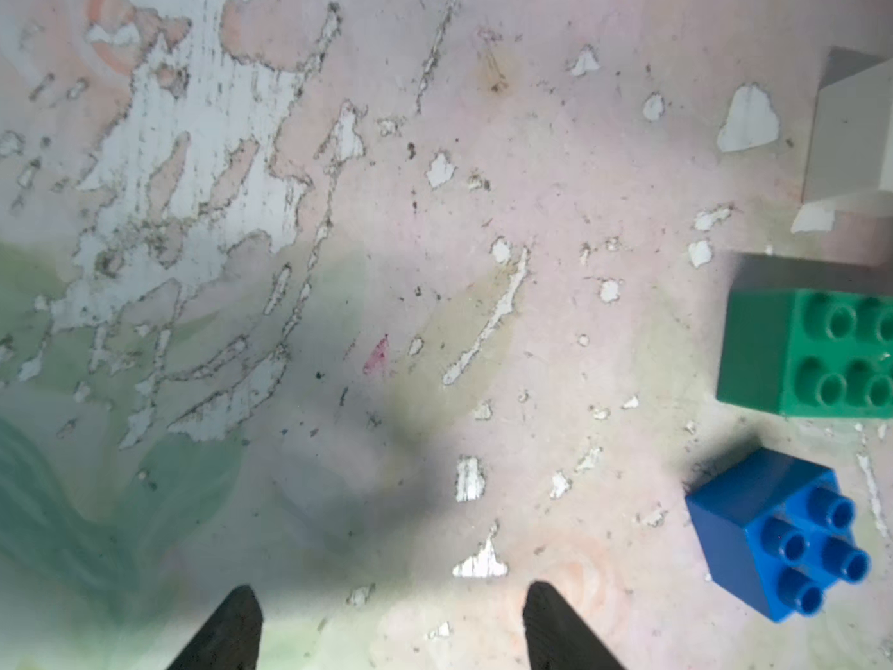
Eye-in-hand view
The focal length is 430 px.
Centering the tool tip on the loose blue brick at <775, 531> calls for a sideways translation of 10.1 cm to the right.
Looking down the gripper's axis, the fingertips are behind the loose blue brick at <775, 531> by 1.8 cm.
